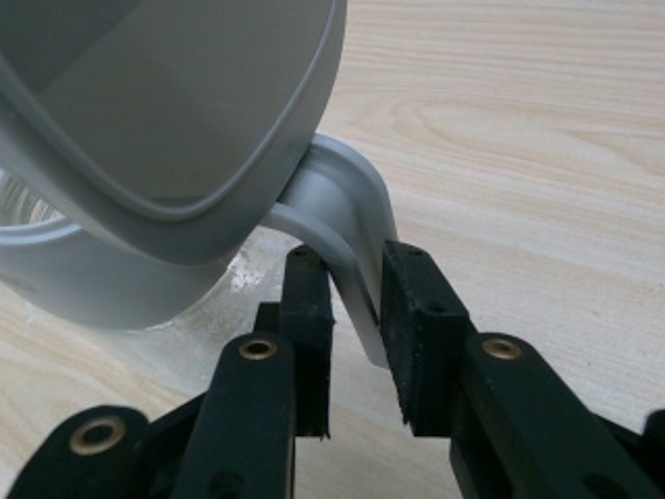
what's the real distance the spot at (620, 287) to the spot at (497, 271)
Answer in meters.

0.041 meters

The spot at (582, 383) is how far from the spot at (562, 231) (meters)?

0.060 meters

Let me know the depth of the spot at (497, 271). Answer in meters.

0.173 meters

Is the spot at (576, 233) more in the foreground than the spot at (499, 88)? Return a boolean.

true

What's the range from the camera to the spot at (562, 231) (meters)?

0.178 meters

